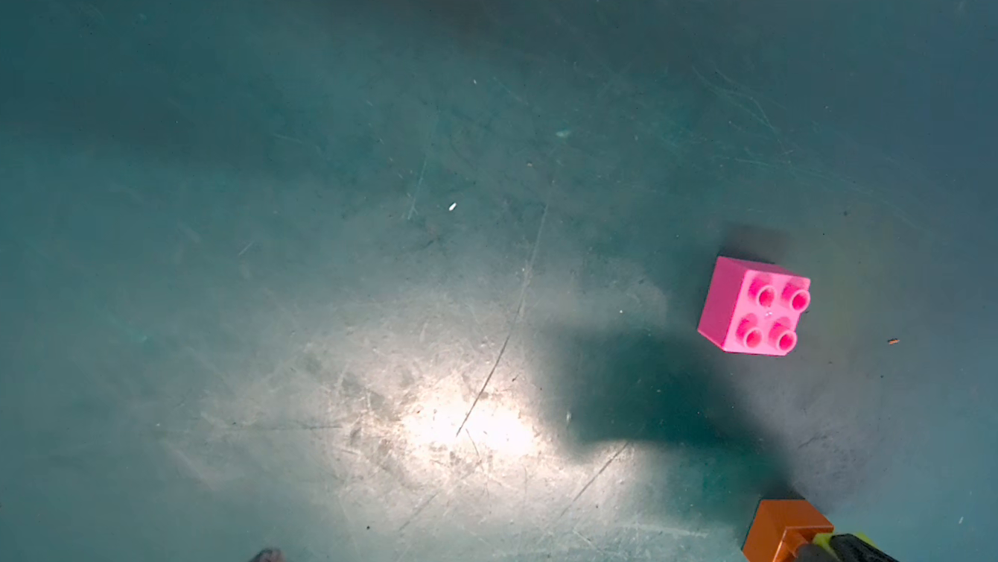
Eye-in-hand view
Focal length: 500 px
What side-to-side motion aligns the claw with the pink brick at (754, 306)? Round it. About 0.08 m to the right, I think.
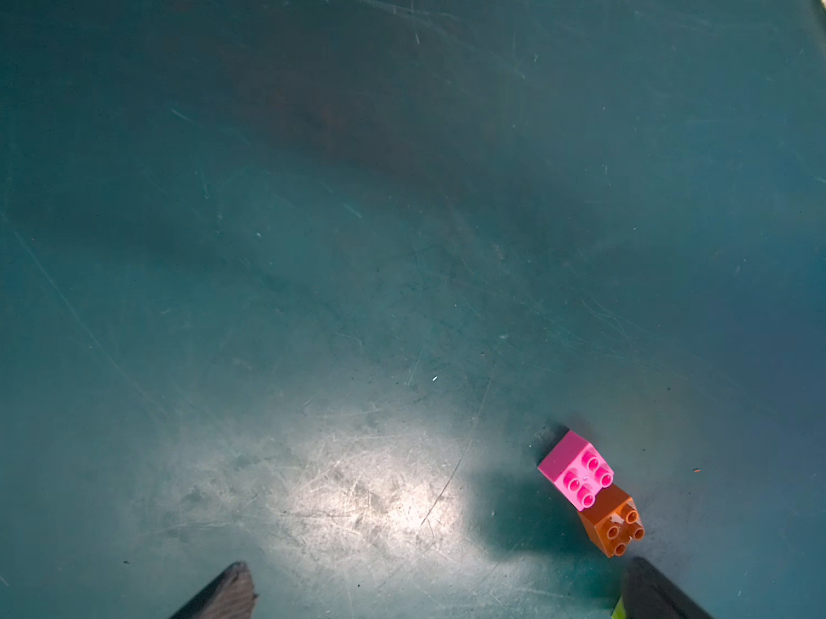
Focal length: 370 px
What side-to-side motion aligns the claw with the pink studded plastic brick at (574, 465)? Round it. About 0.08 m to the right, I think.
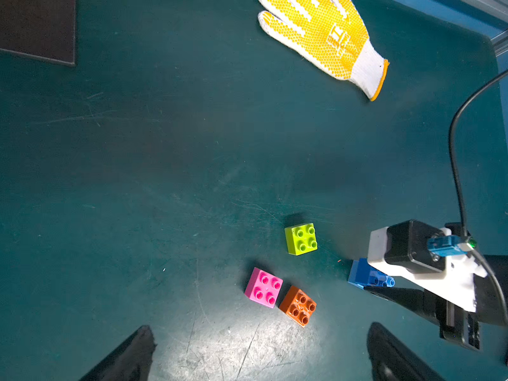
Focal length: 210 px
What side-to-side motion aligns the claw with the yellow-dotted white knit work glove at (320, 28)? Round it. About 0.08 m to the right, I think.
